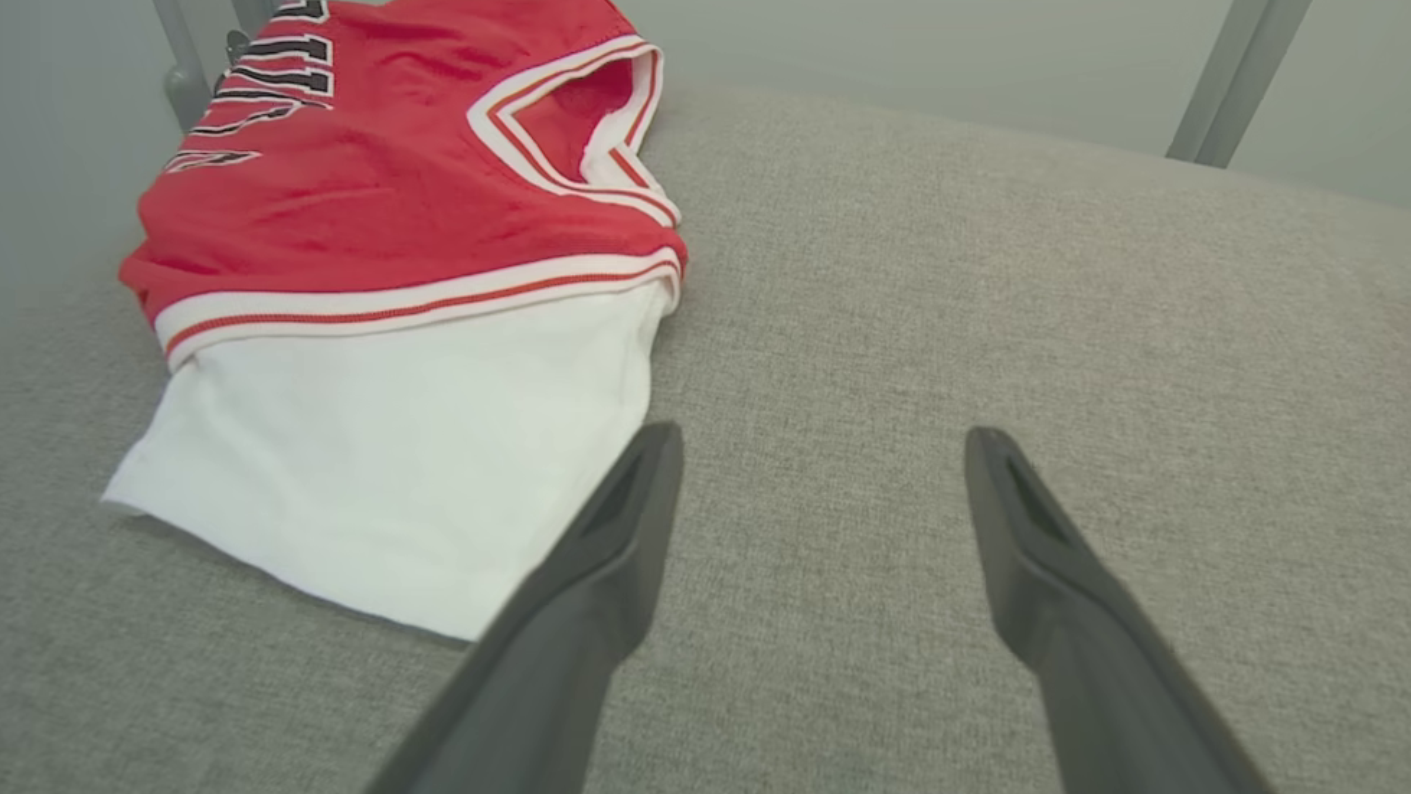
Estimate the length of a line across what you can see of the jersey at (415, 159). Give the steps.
True span ≈ 19.6 cm
Endpoints: (141, 198), (646, 128)
Apparent span = √((646 − 141)² + (198 − 128)²) = 510 px
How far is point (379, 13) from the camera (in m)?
0.31
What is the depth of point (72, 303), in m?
0.24
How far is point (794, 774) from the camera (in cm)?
15.2
